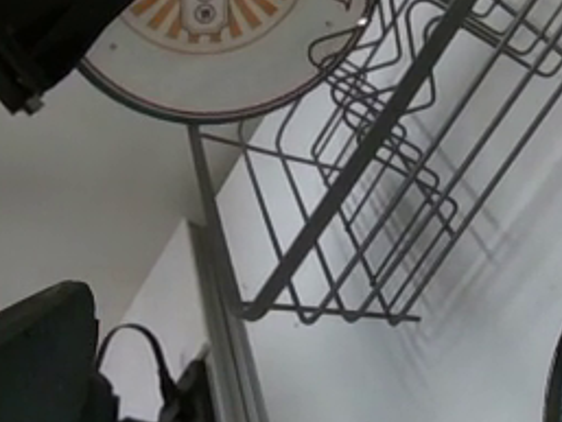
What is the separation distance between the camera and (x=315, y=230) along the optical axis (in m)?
0.41

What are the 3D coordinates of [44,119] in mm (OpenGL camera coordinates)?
(-213, 84, -803)

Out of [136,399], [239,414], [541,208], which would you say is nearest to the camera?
[541,208]

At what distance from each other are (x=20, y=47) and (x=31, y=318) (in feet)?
1.16

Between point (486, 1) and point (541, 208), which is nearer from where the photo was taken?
point (541, 208)

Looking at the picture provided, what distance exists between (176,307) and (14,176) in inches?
7.67

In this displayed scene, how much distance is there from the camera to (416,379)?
473 mm

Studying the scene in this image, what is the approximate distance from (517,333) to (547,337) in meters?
0.02

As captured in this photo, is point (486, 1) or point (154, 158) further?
point (154, 158)

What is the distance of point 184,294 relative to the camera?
80.3cm

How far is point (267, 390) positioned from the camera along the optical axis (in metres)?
0.62

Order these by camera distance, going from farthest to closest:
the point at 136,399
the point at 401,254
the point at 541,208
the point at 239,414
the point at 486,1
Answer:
the point at 136,399
the point at 239,414
the point at 486,1
the point at 401,254
the point at 541,208

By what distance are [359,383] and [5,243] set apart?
0.47 metres

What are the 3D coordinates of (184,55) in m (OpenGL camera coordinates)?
(-0.056, 0.092, -0.517)

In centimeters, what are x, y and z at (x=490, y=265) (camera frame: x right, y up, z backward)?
(11.2, -2.9, -45.2)

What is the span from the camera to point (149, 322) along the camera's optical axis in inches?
33.92

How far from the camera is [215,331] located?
0.72 m

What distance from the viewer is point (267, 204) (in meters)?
0.74

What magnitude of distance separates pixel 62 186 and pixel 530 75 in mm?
525

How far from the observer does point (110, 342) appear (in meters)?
0.94

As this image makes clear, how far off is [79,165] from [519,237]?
1.664 ft

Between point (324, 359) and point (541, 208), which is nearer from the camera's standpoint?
point (541, 208)

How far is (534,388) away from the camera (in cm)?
39.2
